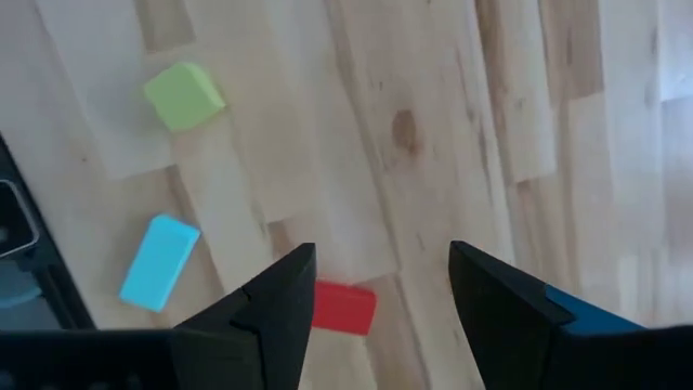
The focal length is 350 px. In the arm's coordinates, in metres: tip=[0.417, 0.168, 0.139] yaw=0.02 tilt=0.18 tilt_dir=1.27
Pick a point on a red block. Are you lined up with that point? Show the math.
Red block: at (345, 309)
Spot straight below the gripper: (357, 184)
Error right in the image ≈ -0.009 m
Error up in the image ≈ -0.090 m
Image right, in the arm's axes = (cos(yaw), sin(yaw)) = (cos(0.02), sin(0.02)) = (1.000, 0.020)
Image up, in the arm's axes = (-sin(yaw), cos(yaw)) = (-0.020, 1.000)
Move = error right × image right + error up × image up = -0.009 × (1.000, 0.020) + (-0.090) × (-0.020, 1.000) = (-0.007, -0.090) m
New position = tip + move = (0.417, 0.168) + (-0.007, -0.090) = (0.410, 0.078) m
Distance to move = √((-0.007)² + (-0.090)²) = 0.090 m
Lined up (within 0.02 m)? 0.090 ≥ 0.02, so no
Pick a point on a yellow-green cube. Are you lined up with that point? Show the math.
Yellow-green cube: at (185, 96)
Spot straight below the gripper: (357, 184)
Error right in the image ≈ -0.101 m
Error up in the image ≈ 0.057 m
Image right, in the arm's axes = (cos(yaw), sin(yaw)) = (cos(0.02), sin(0.02)) = (1.000, 0.020)
Image up, in the arm's axes = (-sin(yaw), cos(yaw)) = (-0.020, 1.000)
Move = error right × image right + error up × image up = -0.101 × (1.000, 0.020) + 0.057 × (-0.020, 1.000) = (-0.102, 0.055) m
New position = tip + move = (0.417, 0.168) + (-0.102, 0.055) = (0.315, 0.223) m
Distance to move = √((-0.102)² + 0.055²) = 0.116 m
Lined up (within 0.02 m)? 0.116 ≥ 0.02, so no
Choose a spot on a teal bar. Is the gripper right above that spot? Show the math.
Teal bar: at (159, 260)
Spot straight below the gripper: (357, 184)
Error right in the image ≈ -0.134 m
Error up in the image ≈ -0.047 m
Image right, in the arm's axes = (cos(yaw), sin(yaw)) = (cos(0.02), sin(0.02)) = (1.000, 0.020)
Image up, in the arm's axes = (-sin(yaw), cos(yaw)) = (-0.020, 1.000)
Move = error right × image right + error up × image up = -0.134 × (1.000, 0.020) + (-0.047) × (-0.020, 1.000) = (-0.133, -0.050) m
New position = tip + move = (0.417, 0.168) + (-0.133, -0.050) = (0.284, 0.118) m
Distance to move = √((-0.133)² + (-0.050)²) = 0.142 m
Lined up (within 0.02 m)? 0.142 ≥ 0.02, so no
